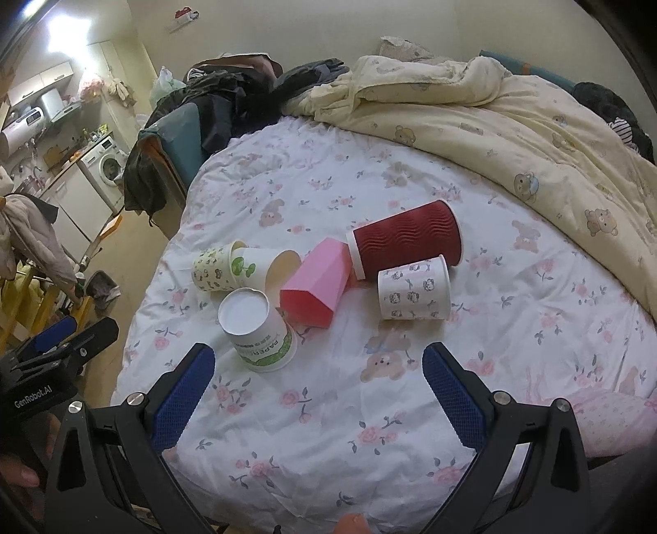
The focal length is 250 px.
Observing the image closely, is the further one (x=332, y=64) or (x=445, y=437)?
(x=332, y=64)

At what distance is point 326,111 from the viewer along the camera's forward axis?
635 mm

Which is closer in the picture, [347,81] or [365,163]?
[365,163]

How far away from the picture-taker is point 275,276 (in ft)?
0.91

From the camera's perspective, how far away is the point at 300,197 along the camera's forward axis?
17.85 inches

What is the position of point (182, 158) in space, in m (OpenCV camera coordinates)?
(-0.358, -0.304, 0.549)

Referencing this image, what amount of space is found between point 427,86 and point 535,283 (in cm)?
47.1

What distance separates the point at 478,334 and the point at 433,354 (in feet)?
0.59

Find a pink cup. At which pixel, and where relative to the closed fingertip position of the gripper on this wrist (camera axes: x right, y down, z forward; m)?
(318, 281), offset (-0.001, -0.028, 0.127)

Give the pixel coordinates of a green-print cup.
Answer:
[257,267]

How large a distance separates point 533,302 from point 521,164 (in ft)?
0.82

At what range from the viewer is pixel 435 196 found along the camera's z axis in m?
0.38

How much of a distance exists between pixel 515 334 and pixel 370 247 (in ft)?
0.65

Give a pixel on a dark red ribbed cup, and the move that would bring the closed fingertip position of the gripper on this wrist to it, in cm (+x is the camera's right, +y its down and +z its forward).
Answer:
(407, 240), offset (9.5, -7.2, 13.3)

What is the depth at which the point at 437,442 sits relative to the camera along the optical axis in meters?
0.17

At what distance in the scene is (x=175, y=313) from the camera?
0.33 meters

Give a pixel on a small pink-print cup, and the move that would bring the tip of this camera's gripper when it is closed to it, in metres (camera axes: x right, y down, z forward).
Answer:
(413, 292), offset (0.090, -0.019, 0.102)

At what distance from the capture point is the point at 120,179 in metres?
0.72

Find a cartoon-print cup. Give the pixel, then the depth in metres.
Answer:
[214,269], 0.302 metres

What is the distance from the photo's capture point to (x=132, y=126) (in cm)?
202.1

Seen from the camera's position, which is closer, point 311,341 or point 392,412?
point 392,412

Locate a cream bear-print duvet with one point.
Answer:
(513,119)

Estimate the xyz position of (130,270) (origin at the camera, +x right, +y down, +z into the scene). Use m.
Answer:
(-1.200, -0.017, 1.295)
